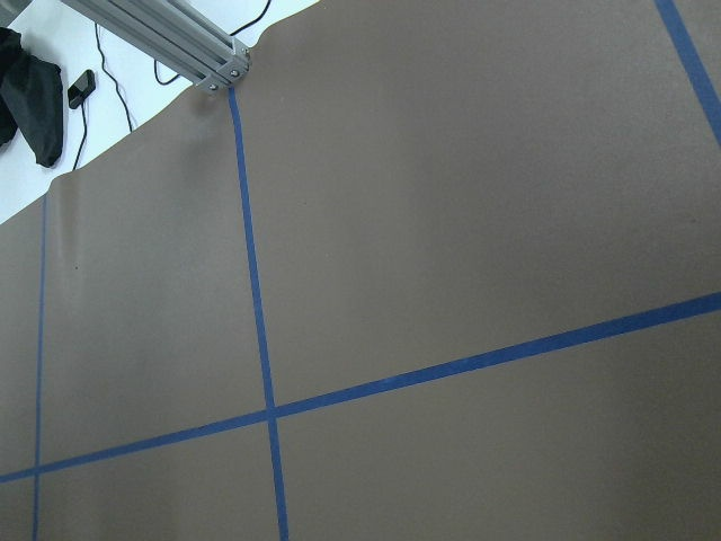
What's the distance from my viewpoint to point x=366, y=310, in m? Roughly 0.442m.
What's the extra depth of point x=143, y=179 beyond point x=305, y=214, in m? Just about 0.156m.
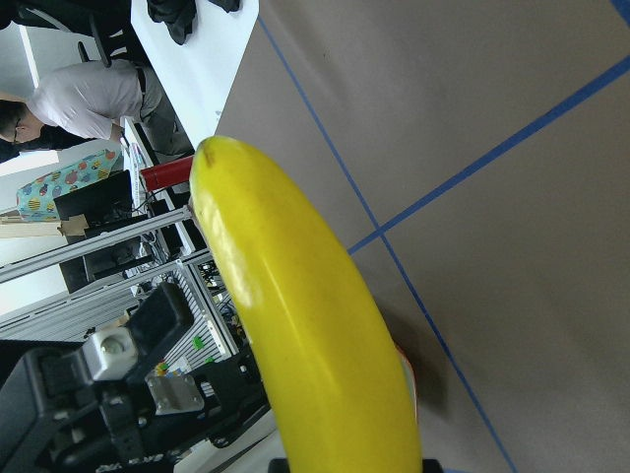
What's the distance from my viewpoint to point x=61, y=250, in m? Roughly 1.223m.
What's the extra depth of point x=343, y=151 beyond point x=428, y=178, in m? Just about 0.119m.
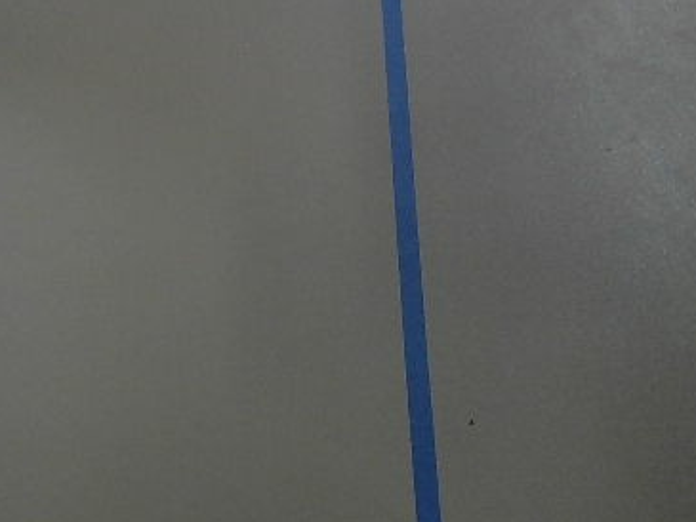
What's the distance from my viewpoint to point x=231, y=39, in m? Roughly 0.472m.
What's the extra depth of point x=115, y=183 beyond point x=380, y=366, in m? Just about 0.078m.
